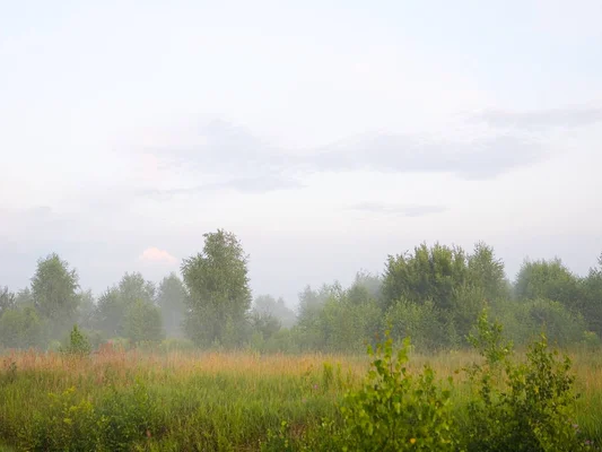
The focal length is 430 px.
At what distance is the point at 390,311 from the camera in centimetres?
2386

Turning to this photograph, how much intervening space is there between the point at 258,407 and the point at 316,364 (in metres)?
5.99

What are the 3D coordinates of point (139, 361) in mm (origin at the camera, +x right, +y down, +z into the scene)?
(-5586, 4679, 14802)

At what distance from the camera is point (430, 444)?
13.5 feet

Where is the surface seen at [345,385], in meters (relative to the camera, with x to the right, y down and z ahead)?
(0.98, 3.59, 9.68)

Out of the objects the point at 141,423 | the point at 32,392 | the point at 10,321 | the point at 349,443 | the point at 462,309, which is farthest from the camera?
the point at 10,321

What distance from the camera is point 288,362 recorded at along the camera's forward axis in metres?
14.7

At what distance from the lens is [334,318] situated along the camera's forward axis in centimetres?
2552

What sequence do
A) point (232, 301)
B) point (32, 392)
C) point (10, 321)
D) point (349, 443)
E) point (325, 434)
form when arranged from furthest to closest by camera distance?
point (10, 321) > point (232, 301) > point (32, 392) > point (325, 434) > point (349, 443)

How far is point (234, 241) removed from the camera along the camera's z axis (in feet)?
95.1

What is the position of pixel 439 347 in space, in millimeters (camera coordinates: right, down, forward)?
(6936, 6088, 21699)

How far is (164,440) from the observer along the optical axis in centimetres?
782

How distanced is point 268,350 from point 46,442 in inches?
710

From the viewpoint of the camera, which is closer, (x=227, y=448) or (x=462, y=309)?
(x=227, y=448)

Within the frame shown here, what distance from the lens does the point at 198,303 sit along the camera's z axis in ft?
91.8

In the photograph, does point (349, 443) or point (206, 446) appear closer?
point (349, 443)

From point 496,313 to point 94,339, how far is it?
32.5 meters

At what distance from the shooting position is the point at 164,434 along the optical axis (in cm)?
827

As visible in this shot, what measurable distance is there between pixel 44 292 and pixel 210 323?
69.1 ft

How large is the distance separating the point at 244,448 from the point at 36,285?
39317 mm

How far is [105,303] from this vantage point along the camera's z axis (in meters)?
47.8

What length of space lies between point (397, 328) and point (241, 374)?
41.7ft
